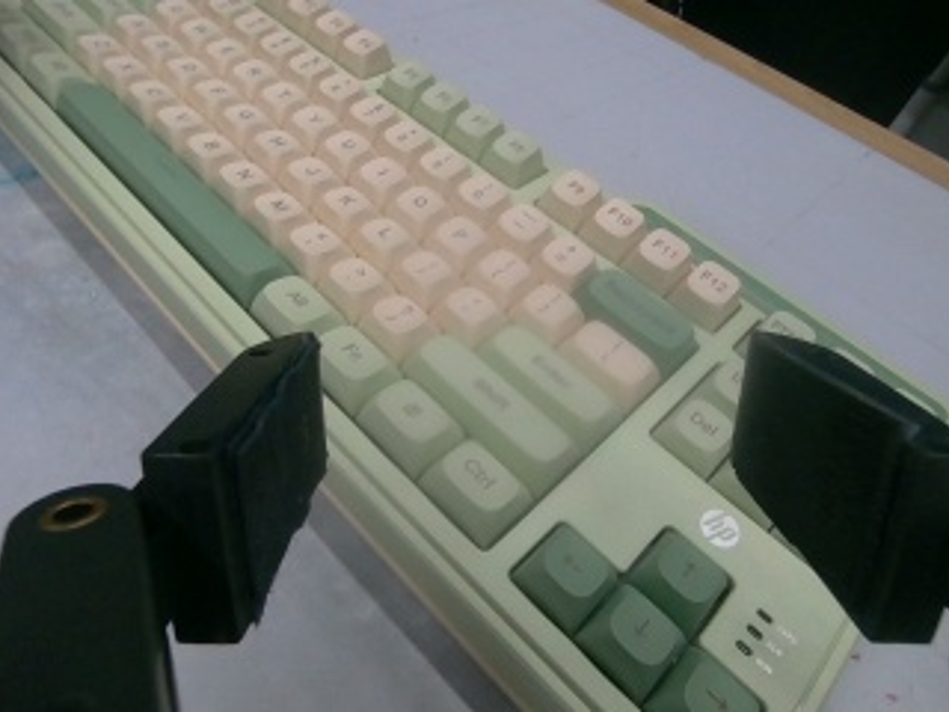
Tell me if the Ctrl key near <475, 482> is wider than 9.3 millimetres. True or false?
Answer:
true
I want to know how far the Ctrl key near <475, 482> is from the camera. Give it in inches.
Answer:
5.9 inches
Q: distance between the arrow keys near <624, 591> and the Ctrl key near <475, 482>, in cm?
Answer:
4.1 centimetres
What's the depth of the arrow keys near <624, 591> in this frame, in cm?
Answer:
14.1 centimetres
